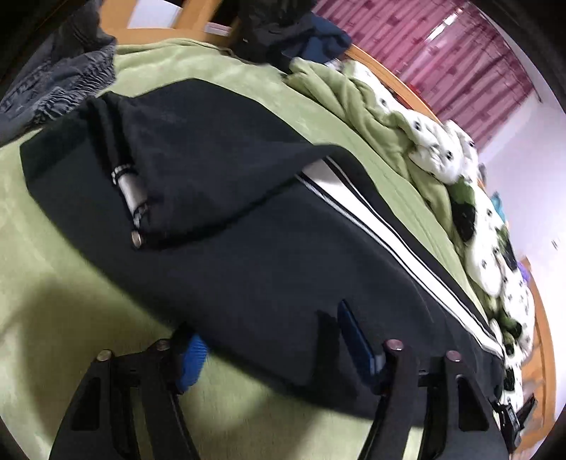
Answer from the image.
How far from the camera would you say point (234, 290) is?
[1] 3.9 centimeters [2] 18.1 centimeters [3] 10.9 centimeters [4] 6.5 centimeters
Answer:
[3] 10.9 centimeters
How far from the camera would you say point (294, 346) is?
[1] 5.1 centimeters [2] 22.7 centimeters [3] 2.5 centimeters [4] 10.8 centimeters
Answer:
[4] 10.8 centimeters
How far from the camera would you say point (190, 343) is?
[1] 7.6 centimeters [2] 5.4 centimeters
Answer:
[1] 7.6 centimeters
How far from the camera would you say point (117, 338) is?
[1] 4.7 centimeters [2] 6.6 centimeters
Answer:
[2] 6.6 centimeters
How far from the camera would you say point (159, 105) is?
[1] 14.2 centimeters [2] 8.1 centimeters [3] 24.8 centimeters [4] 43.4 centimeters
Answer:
[1] 14.2 centimeters
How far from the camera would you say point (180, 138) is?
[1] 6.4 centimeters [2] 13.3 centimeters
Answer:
[2] 13.3 centimeters
